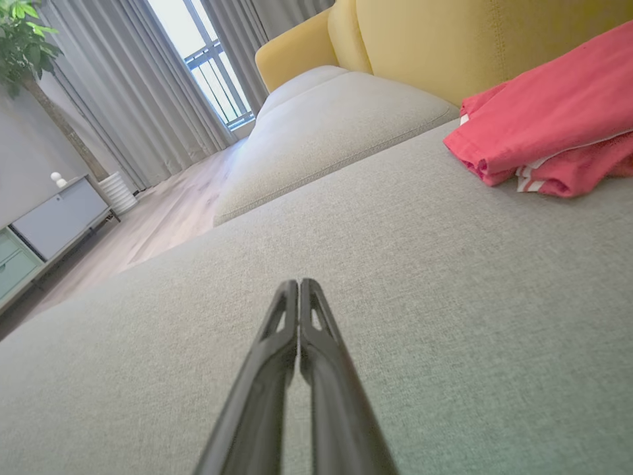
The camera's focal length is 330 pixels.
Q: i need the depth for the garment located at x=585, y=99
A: Roughly 245 mm.
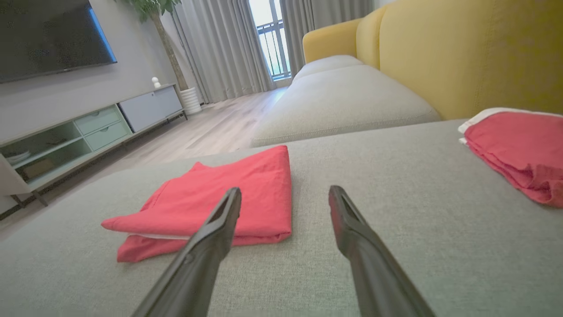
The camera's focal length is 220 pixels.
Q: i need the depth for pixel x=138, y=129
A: Roughly 2255 mm.
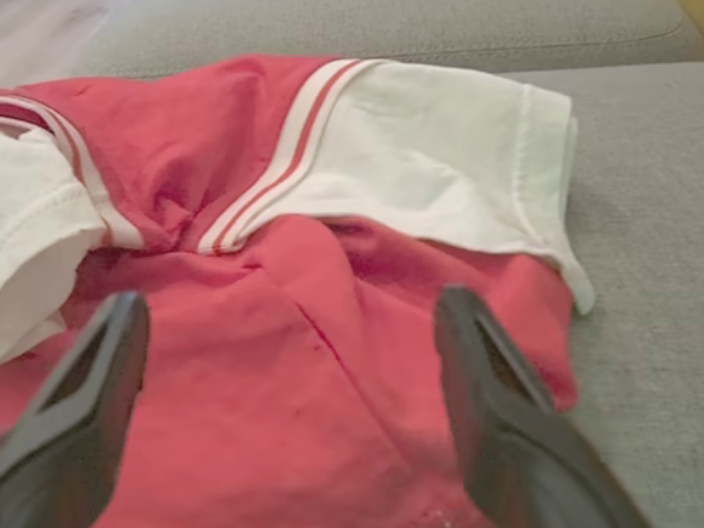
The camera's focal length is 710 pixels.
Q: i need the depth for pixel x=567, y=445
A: Roughly 79 mm.
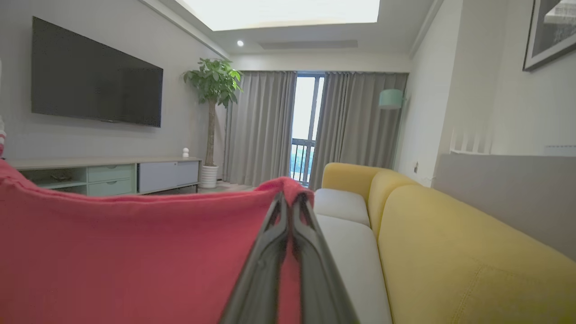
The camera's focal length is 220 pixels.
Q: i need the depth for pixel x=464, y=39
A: Roughly 1375 mm.
